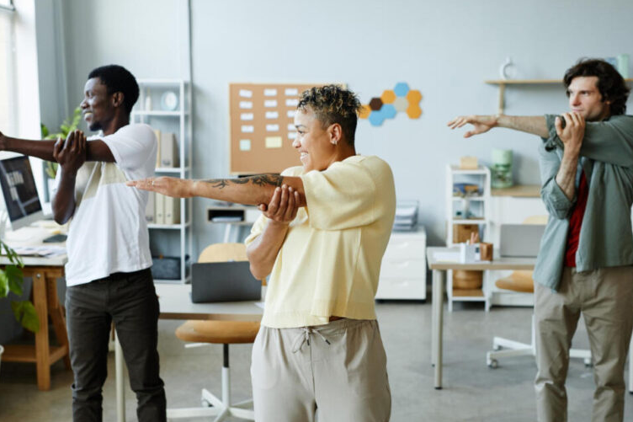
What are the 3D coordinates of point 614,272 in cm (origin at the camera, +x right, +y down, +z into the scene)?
(114, 24, 273)

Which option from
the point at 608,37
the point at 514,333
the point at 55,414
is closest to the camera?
the point at 55,414

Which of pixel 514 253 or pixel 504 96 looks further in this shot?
pixel 504 96

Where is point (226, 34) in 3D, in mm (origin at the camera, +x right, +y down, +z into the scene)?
(-779, -1528, 6160)

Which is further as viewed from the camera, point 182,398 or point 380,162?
point 182,398

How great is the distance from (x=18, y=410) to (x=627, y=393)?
326 centimetres

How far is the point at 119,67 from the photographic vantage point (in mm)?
2644

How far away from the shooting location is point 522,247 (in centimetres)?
397

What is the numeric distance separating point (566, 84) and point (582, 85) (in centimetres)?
13

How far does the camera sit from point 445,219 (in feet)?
20.3

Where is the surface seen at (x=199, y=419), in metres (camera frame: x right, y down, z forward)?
(-0.58, 1.05, 3.56)

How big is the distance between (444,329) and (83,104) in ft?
11.0

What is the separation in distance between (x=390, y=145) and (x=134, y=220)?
385 cm

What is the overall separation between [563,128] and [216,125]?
4.13 metres

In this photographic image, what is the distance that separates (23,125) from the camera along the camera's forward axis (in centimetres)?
553

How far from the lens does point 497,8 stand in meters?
5.96

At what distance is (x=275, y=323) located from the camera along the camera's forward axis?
183cm

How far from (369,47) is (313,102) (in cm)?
444

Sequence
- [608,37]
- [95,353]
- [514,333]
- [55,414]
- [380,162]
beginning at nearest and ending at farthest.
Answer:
[380,162] → [95,353] → [55,414] → [514,333] → [608,37]

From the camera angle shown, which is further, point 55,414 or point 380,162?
point 55,414

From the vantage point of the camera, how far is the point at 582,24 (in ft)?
19.5

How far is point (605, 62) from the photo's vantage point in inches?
108

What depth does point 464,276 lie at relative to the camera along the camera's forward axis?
5746mm
